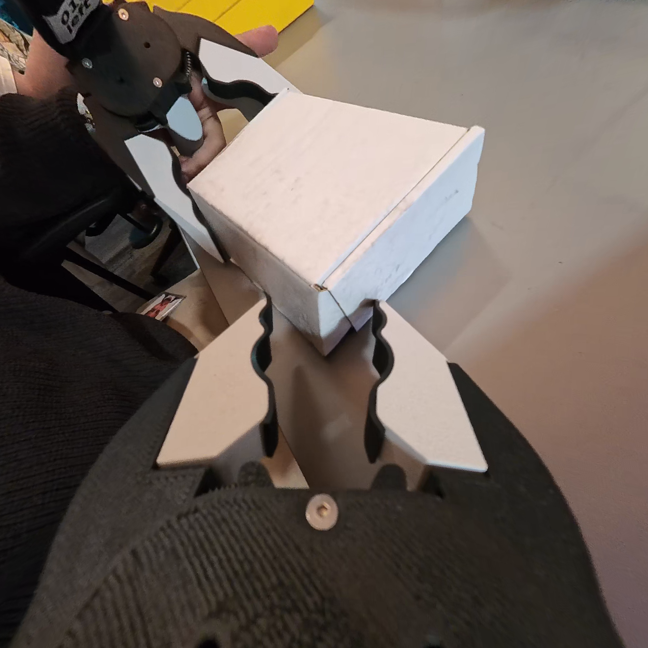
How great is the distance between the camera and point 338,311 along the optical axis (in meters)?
0.14

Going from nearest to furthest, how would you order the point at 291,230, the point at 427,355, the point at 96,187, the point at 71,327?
the point at 427,355 → the point at 291,230 → the point at 71,327 → the point at 96,187

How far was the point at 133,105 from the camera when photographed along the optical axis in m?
0.19

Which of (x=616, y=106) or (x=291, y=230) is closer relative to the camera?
(x=291, y=230)

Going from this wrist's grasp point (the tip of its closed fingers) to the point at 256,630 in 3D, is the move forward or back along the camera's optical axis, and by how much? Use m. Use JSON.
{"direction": "back", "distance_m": 0.115}

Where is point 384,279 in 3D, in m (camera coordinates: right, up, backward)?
(0.032, 0.024, -0.146)

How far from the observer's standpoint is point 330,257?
0.12 m

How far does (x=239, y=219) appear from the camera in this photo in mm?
156

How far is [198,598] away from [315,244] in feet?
0.40

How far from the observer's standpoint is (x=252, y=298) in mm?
206

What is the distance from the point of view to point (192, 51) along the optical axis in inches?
7.67

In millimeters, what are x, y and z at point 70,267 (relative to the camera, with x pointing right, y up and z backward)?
(-1408, 312, -1511)

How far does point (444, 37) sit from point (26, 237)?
482 millimetres

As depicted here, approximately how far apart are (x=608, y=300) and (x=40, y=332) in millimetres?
381

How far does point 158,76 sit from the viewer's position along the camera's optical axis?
189 millimetres

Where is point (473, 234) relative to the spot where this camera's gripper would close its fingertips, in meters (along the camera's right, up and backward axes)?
(0.091, 0.040, -0.012)

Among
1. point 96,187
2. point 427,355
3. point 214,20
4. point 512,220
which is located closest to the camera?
point 427,355

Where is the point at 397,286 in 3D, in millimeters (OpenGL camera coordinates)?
(43, 22, -160)

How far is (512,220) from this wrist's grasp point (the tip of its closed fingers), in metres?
0.12

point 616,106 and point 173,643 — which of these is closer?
point 173,643

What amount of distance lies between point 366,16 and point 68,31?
1.058ft

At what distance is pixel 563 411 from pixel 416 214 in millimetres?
109

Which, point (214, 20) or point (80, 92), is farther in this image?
point (214, 20)

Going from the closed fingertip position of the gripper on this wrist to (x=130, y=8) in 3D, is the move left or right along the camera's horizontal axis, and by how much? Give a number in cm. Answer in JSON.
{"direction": "left", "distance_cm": 12.9}

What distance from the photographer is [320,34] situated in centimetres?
35.0

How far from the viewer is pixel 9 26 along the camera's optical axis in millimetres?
743
